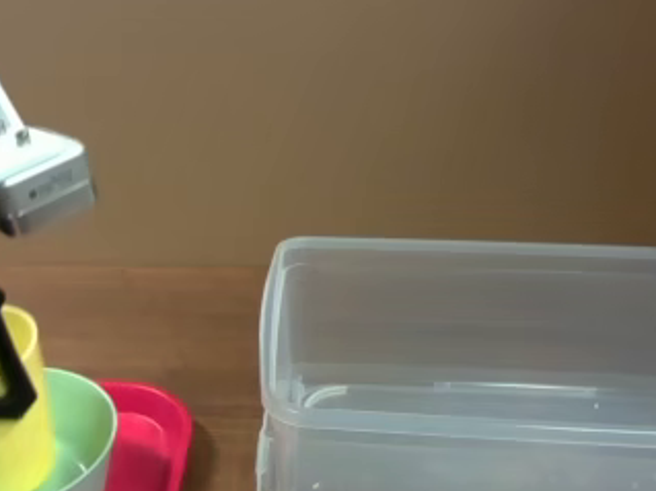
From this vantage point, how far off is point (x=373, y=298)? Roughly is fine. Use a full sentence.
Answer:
The range from the camera to point (x=373, y=298) is 0.43 m.
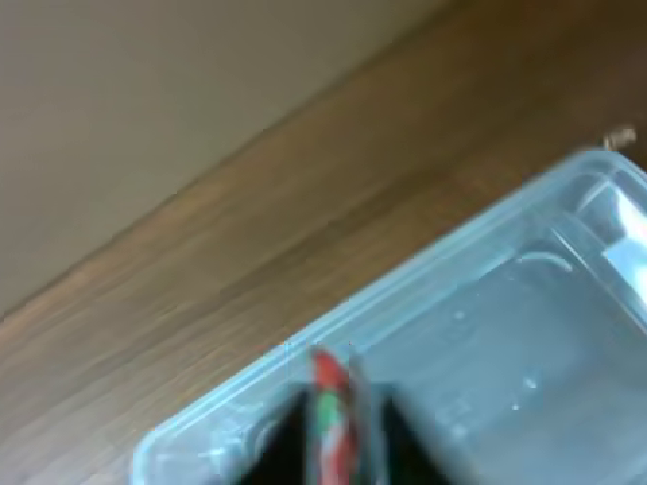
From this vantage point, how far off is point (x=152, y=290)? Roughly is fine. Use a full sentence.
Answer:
The range from the camera to point (x=152, y=290) is 0.38 m.
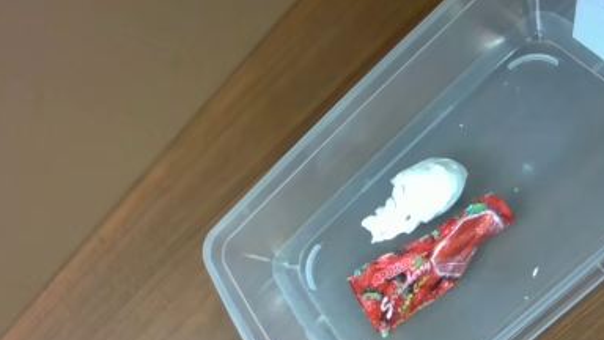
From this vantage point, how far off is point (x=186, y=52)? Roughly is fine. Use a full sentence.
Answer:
The range from the camera to point (x=186, y=52) is 0.50 m.
